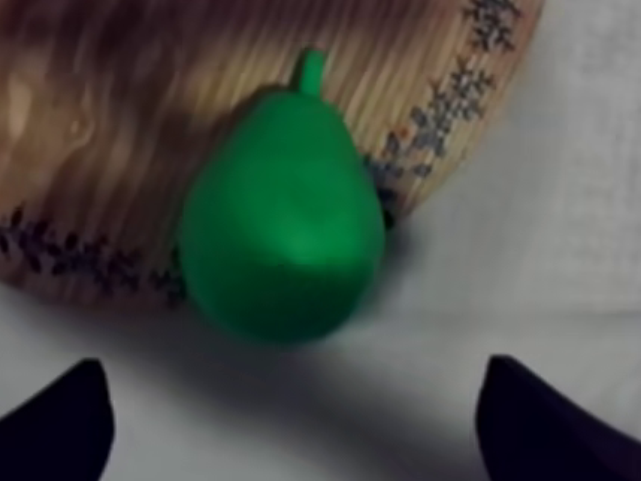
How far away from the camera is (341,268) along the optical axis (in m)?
0.154

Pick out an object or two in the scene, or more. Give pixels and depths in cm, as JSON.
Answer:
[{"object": "pear", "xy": [280, 227], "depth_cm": 14.8}, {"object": "wooden board", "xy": [24, 103], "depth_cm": 19.1}]

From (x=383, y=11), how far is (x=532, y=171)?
0.087m

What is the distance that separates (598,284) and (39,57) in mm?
250

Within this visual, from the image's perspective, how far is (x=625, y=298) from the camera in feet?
0.804

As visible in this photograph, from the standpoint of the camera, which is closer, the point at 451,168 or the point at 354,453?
the point at 451,168

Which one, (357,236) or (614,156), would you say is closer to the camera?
(357,236)

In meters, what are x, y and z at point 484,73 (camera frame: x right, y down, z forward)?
(0.059, -0.060, 0.196)

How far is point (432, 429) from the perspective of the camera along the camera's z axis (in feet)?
0.833

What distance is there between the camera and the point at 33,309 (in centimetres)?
21.8

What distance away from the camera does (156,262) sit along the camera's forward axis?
20.9 centimetres

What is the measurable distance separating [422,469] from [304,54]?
195mm

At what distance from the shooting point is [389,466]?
10.16 inches

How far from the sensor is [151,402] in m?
0.235

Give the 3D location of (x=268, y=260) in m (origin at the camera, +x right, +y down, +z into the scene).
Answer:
(-0.013, 0.005, 0.149)

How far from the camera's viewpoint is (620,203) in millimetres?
230

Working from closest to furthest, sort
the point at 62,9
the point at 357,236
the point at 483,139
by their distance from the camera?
the point at 357,236, the point at 62,9, the point at 483,139
